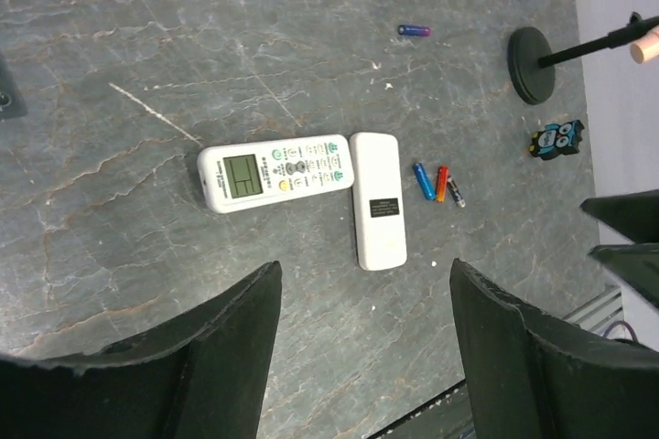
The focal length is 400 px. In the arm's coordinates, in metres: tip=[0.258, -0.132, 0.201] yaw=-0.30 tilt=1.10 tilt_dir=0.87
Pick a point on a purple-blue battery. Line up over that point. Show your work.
Purple-blue battery: at (406, 29)
Spot straight below the gripper: (214, 262)
Offset right in the picture ≈ 0.192 m
Offset up in the picture ≈ 0.255 m
Picture right, in the arm's axes = (cos(yaw), sin(yaw)) = (cos(-0.30), sin(-0.30)) = (0.955, -0.296)
Picture up, in the arm's axes = (-sin(yaw), cos(yaw)) = (0.296, 0.955)
Move = offset right * picture right + offset up * picture up = 0.192 * (0.955, -0.296) + 0.255 * (0.296, 0.955) = (0.259, 0.187) m
Goal = tip + move = (0.258, -0.132) + (0.259, 0.187) = (0.517, 0.055) m
Distance to move = sqrt(0.259^2 + 0.187^2) = 0.319 m
Lined up to begin with (within 0.02 m)? 0.319 >= 0.02, so no
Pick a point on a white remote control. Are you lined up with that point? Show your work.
White remote control: at (264, 173)
Spot straight below the gripper: (214, 262)
Offset right in the picture ≈ 0.027 m
Offset up in the picture ≈ 0.070 m
Picture right, in the arm's axes = (cos(yaw), sin(yaw)) = (cos(-0.30), sin(-0.30)) = (0.955, -0.296)
Picture up, in the arm's axes = (-sin(yaw), cos(yaw)) = (0.296, 0.955)
Move = offset right * picture right + offset up * picture up = 0.027 * (0.955, -0.296) + 0.070 * (0.296, 0.955) = (0.047, 0.059) m
Goal = tip + move = (0.258, -0.132) + (0.047, 0.059) = (0.305, -0.073) m
Distance to move = sqrt(0.047^2 + 0.059^2) = 0.075 m
Lined up (within 0.02 m)? 0.075 >= 0.02, so no
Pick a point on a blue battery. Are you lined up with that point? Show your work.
Blue battery: at (426, 185)
Spot straight below the gripper: (214, 262)
Offset right in the picture ≈ 0.223 m
Offset up in the picture ≈ 0.085 m
Picture right, in the arm's axes = (cos(yaw), sin(yaw)) = (cos(-0.30), sin(-0.30)) = (0.955, -0.296)
Picture up, in the arm's axes = (-sin(yaw), cos(yaw)) = (0.296, 0.955)
Move = offset right * picture right + offset up * picture up = 0.223 * (0.955, -0.296) + 0.085 * (0.296, 0.955) = (0.238, 0.015) m
Goal = tip + move = (0.258, -0.132) + (0.238, 0.015) = (0.496, -0.117) m
Distance to move = sqrt(0.238^2 + 0.015^2) = 0.238 m
Lined up (within 0.02 m)? 0.238 >= 0.02, so no
